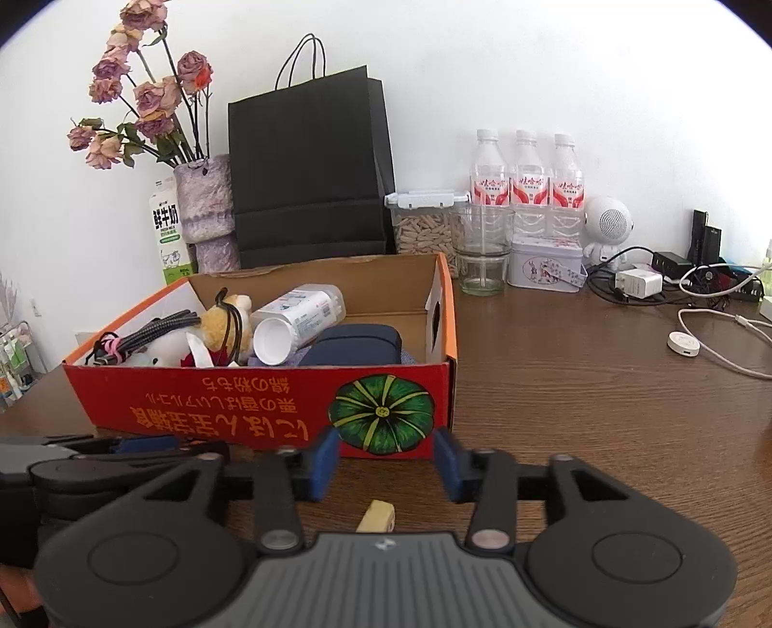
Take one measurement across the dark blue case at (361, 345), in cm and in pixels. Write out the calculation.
True span ≈ 7.0 cm
Opposite edges: (310, 345), (402, 345)
Span in pixels = 402 − 310 = 92 px
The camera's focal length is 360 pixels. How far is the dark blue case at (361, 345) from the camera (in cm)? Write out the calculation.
Distance = focal length × true span / span in pixels = 360 × 7.0 / 92 = 27.4 cm
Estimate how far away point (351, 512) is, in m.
0.18
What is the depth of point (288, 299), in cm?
36.2
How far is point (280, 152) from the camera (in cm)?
47.3
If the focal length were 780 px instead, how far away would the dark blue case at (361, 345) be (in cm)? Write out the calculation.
Distance = focal length × true span / span in pixels = 780 × 7.0 / 92 = 59.3 cm
